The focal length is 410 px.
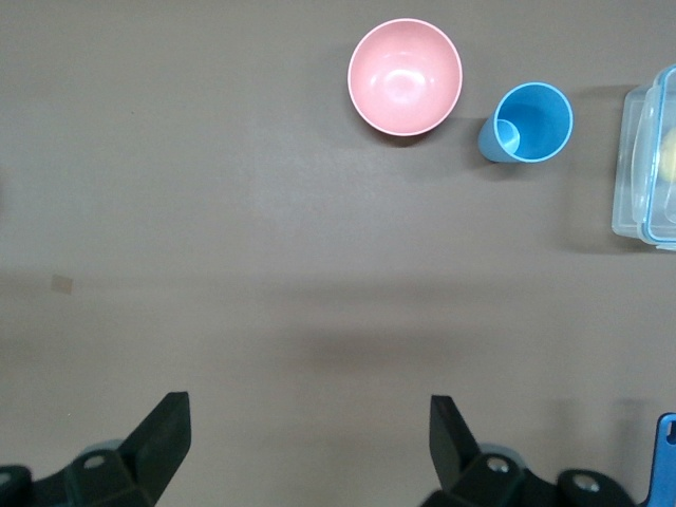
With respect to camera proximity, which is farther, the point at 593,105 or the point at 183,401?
the point at 593,105

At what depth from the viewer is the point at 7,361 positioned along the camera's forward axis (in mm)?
592

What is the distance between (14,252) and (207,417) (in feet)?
1.191

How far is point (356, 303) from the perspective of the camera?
1.864 feet

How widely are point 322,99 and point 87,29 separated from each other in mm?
333

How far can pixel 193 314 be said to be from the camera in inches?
22.71

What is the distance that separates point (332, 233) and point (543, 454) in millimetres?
436

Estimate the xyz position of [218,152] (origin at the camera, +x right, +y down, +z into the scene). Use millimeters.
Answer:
(-167, -140, 556)

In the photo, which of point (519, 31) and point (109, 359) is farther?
point (109, 359)

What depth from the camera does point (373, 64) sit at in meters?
0.519

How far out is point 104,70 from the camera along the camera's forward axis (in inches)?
21.69

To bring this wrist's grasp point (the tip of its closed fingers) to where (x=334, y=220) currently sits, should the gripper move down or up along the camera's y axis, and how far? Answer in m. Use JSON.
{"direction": "up", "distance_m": 0.107}

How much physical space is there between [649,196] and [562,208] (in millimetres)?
98

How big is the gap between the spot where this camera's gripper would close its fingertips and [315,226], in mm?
410

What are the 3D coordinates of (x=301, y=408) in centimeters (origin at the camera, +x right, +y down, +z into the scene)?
(-5.6, 21.9, 58.4)

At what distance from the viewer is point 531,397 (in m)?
0.572

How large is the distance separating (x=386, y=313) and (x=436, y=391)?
5.26 inches

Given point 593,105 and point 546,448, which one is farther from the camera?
point 546,448

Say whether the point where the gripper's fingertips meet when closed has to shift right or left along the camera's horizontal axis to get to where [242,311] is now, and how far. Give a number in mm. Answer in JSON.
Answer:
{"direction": "left", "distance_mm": 127}

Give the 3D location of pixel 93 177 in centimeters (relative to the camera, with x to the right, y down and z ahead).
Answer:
(-34.4, -10.8, 56.5)

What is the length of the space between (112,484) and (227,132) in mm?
517

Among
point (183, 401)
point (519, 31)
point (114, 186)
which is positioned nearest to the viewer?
point (183, 401)

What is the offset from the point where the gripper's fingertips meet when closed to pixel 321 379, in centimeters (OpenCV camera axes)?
(-1.6, 11.7, 41.6)

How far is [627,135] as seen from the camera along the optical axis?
0.524m

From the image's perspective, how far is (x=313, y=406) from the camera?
1.914 feet

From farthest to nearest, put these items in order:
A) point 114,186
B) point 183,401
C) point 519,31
1. point 114,186
2. point 519,31
3. point 183,401

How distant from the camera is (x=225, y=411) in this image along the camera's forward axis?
1.930 feet
